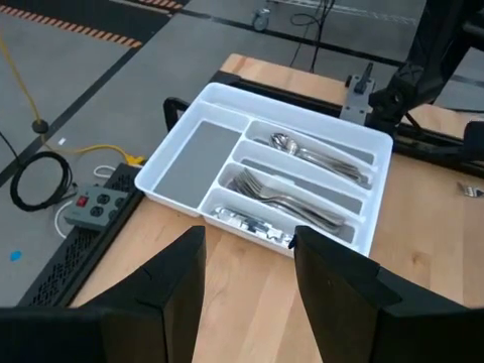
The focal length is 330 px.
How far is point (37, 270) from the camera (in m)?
1.410
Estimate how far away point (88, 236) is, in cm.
84.6
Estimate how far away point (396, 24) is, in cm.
254.2
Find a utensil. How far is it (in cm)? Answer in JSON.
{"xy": [280, 141], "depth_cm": 62.2}
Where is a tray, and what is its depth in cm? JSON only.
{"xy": [214, 145], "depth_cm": 65.5}
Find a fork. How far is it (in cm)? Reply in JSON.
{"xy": [471, 192], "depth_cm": 60.0}
